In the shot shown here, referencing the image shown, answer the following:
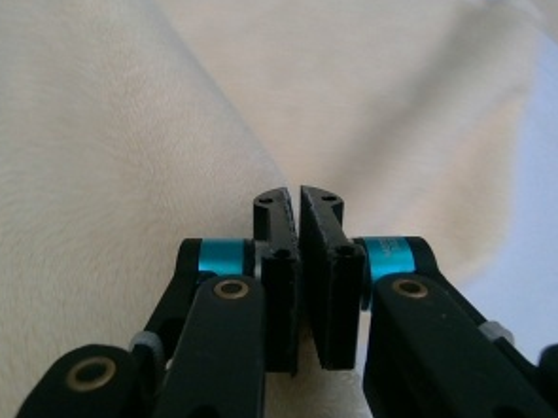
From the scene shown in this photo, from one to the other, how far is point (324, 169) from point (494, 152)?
98mm

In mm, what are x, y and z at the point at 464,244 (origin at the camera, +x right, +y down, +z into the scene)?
(91, 18, 210)

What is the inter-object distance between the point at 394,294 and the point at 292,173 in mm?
150

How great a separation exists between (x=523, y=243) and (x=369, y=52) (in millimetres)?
139

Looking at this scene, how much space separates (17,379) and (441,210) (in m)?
0.202

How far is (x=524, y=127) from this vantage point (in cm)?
24.7

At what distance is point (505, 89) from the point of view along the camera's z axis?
25.8 centimetres

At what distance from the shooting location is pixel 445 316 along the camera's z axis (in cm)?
6.4

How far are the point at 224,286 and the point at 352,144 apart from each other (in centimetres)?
17.0

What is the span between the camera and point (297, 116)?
232mm

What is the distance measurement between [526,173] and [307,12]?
16.3 cm

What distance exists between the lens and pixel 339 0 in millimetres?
276

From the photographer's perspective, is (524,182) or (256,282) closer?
(256,282)

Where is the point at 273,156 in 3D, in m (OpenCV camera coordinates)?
(-0.003, -0.028, 0.219)

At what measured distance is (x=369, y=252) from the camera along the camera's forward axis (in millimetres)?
86

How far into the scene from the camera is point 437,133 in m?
0.238

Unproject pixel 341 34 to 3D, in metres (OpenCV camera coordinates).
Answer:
(0.039, -0.110, 0.262)

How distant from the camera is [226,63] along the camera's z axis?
243 mm

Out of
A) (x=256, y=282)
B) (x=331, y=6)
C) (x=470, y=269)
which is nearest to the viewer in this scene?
(x=256, y=282)

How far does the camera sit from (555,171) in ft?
0.775

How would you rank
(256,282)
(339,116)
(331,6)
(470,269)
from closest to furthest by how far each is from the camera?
1. (256,282)
2. (470,269)
3. (339,116)
4. (331,6)

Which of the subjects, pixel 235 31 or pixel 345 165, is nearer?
pixel 345 165

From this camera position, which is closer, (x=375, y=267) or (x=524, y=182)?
(x=375, y=267)
